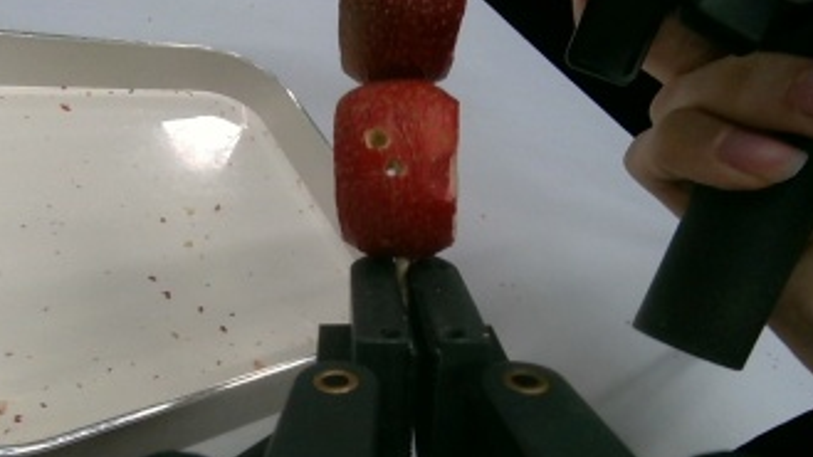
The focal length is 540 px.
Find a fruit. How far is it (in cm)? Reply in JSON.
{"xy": [396, 122], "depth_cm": 8.6}
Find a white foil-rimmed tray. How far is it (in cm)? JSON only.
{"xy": [95, 255], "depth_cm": 16.0}
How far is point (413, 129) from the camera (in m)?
0.086
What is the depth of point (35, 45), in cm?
19.0
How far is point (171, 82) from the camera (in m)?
0.226
